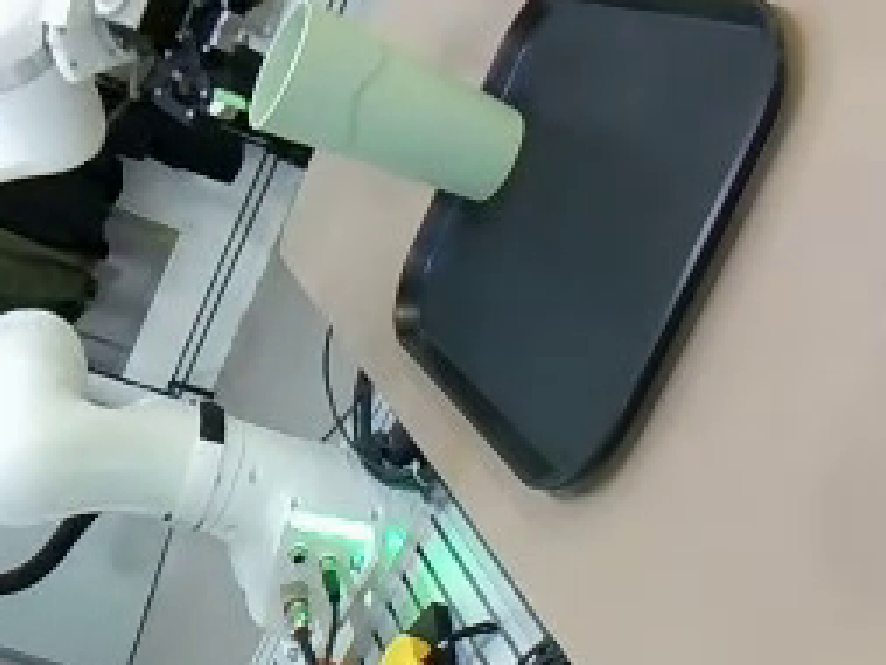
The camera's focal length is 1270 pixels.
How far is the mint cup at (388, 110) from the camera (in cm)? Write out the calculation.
Actual size ~ 6.9 cm
Edge pixels: (371, 163), (407, 57)
Apparent size = sqrt((407 - 371)**2 + (163 - 57)**2) = 112 px
Distance from the camera = focal length * actual size / apparent size = 1270 * 6.9 / 112 = 78.2 cm
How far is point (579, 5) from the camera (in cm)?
74.5
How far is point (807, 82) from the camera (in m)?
0.51
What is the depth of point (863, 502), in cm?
41.7
